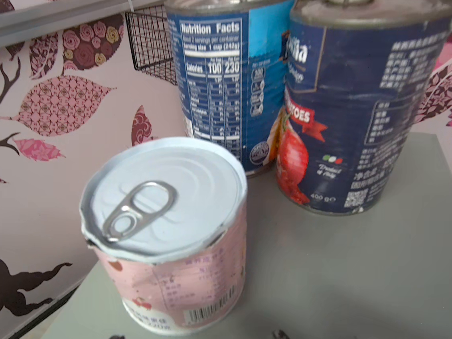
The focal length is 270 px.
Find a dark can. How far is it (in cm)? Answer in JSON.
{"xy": [367, 36], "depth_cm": 11.3}
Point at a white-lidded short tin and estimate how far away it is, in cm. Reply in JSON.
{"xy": [162, 209], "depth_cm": 11.1}
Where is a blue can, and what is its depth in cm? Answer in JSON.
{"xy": [229, 21], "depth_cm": 14.5}
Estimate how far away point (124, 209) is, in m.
0.11
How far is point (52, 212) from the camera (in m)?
0.52
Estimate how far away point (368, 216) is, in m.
0.17
